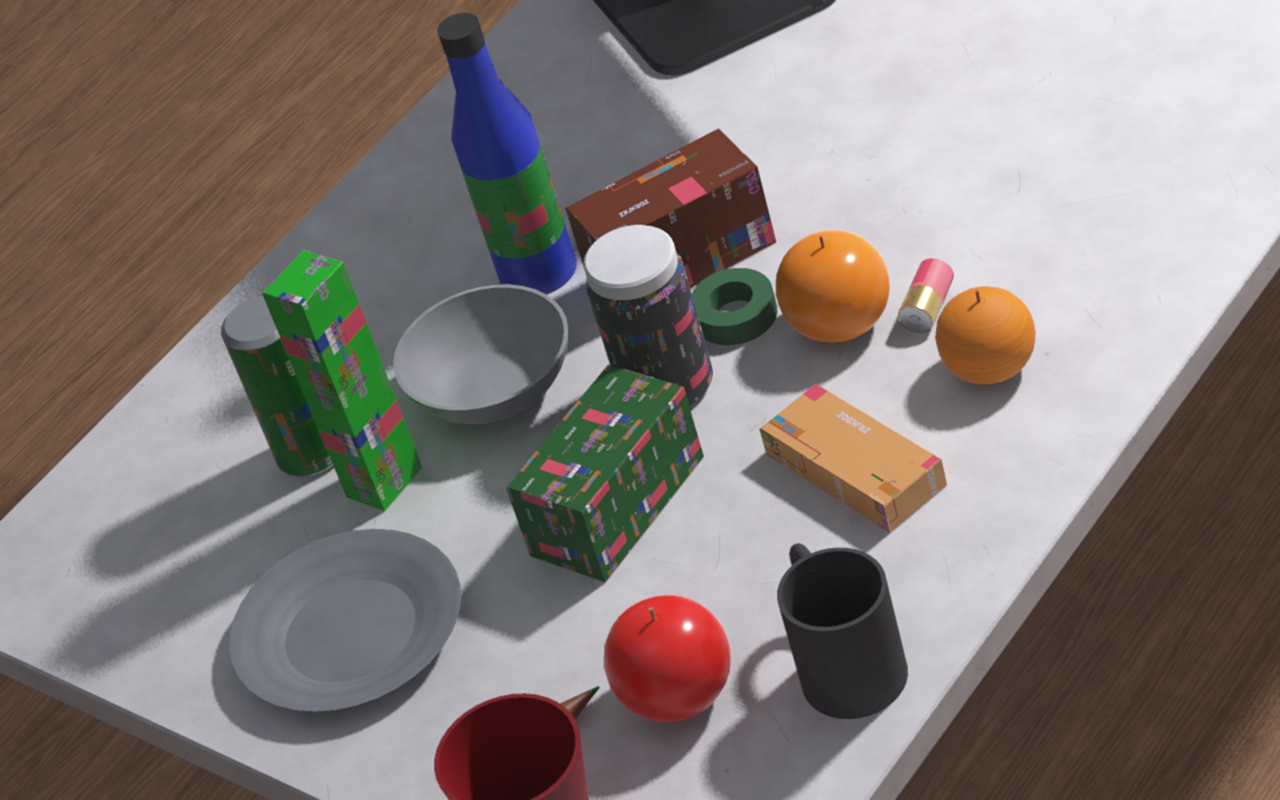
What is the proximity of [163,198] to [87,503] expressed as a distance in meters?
1.40

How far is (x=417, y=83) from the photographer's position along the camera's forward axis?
11.687 ft

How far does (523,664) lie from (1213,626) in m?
0.96

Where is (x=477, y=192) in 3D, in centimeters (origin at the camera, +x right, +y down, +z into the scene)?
(-11.7, -14.9, 214.5)

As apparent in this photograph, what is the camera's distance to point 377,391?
2.03 m

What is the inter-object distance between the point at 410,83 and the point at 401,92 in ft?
0.06

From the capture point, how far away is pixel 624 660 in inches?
72.54

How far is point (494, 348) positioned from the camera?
2.17 metres

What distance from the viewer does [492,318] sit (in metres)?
2.17

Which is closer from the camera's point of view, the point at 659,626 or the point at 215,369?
the point at 659,626

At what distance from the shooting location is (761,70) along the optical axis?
2342mm

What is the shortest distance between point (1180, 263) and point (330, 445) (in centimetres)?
60.4

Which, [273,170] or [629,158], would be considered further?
[273,170]

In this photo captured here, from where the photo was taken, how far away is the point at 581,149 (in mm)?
2320

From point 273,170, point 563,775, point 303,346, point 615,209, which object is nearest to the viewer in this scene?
point 563,775

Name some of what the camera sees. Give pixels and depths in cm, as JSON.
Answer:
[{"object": "battery", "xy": [926, 295], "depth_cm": 207.7}]

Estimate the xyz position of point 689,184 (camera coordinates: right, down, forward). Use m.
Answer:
(0.036, -0.155, 2.141)

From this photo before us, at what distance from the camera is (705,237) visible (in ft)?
7.07
